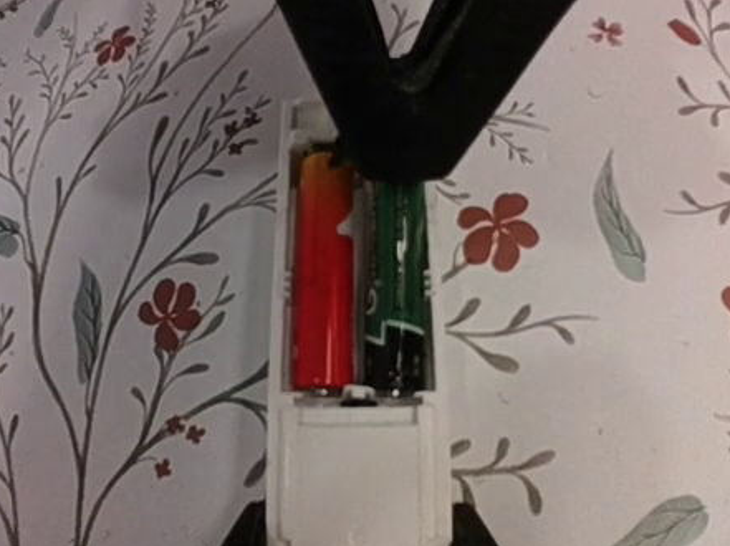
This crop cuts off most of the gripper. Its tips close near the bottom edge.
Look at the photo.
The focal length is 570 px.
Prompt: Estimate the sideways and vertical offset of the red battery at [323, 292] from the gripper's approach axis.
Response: Shift 0.6 centimeters to the left and 3.9 centimeters up.

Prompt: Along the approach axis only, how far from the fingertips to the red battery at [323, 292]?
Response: About 1.8 centimeters along the axis.

